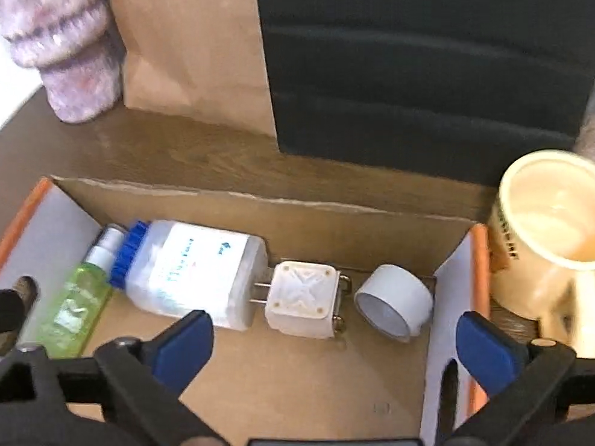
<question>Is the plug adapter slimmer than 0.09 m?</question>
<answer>Yes</answer>
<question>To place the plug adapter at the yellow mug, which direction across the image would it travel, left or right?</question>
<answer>Right</answer>
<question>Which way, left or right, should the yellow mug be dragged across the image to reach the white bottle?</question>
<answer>Left</answer>
